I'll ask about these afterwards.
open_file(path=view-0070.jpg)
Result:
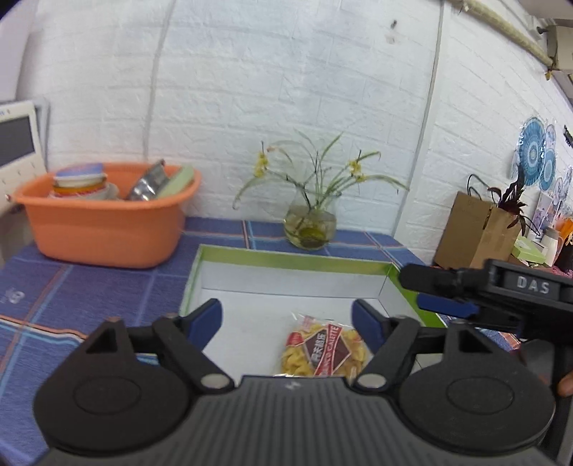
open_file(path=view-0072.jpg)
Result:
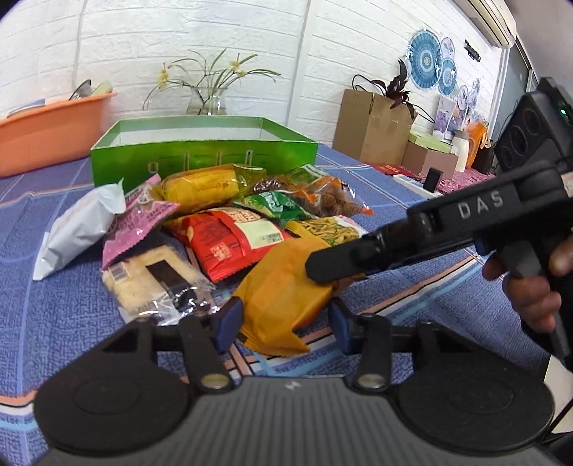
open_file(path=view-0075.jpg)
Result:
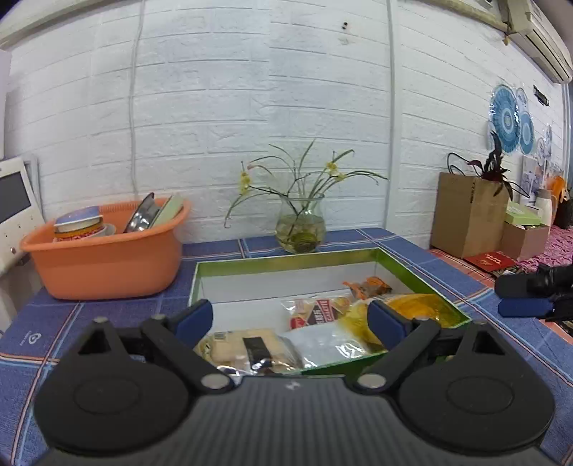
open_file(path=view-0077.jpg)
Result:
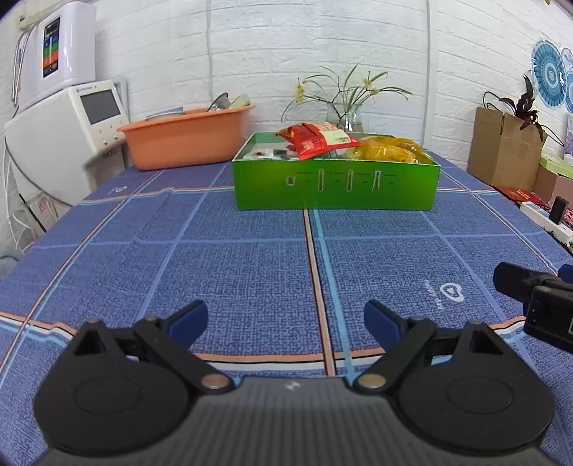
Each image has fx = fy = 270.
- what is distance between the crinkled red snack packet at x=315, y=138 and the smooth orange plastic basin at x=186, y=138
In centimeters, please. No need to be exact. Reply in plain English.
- It's about 31 cm.
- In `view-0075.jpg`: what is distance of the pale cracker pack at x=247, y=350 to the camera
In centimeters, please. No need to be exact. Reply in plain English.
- 19 cm.
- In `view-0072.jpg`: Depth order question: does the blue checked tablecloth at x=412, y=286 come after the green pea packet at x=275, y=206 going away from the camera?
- nope
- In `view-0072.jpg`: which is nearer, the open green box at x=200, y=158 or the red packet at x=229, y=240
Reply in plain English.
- It's the red packet.
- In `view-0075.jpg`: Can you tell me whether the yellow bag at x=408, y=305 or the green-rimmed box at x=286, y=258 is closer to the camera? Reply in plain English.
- The yellow bag.
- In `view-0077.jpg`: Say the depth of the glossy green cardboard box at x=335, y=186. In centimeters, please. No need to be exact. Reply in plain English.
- It's roughly 32 cm from the lens.
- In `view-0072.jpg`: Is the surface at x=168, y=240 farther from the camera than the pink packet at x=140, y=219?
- yep
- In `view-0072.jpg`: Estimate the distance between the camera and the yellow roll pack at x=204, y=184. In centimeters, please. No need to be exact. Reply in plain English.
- 23 cm or so.
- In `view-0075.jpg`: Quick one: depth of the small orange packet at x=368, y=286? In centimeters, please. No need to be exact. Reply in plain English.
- I'd estimate 34 cm.
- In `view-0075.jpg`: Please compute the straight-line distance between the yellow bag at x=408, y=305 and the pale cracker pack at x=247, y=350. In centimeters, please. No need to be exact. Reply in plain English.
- roughly 14 cm
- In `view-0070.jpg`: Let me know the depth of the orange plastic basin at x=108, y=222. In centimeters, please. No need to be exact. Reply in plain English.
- I'd estimate 28 cm.
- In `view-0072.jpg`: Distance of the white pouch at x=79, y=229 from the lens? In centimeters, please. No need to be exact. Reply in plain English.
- The depth is 15 cm.
